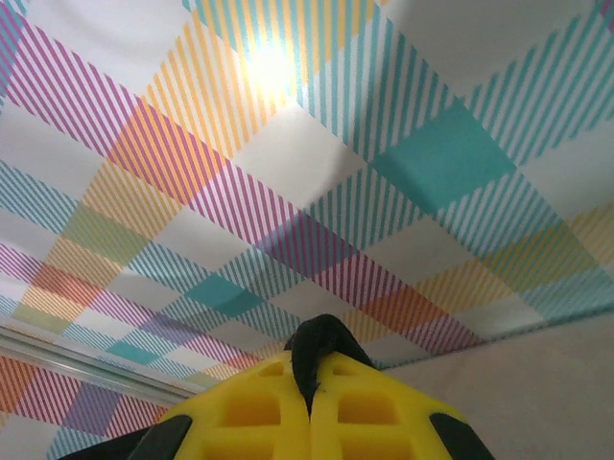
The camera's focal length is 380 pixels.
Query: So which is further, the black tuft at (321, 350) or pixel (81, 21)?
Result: Pixel (81, 21).
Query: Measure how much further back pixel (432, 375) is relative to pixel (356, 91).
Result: Approximately 0.28 metres.
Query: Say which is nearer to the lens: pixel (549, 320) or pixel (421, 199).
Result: Pixel (421, 199).
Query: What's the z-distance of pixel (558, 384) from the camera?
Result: Approximately 0.43 metres.
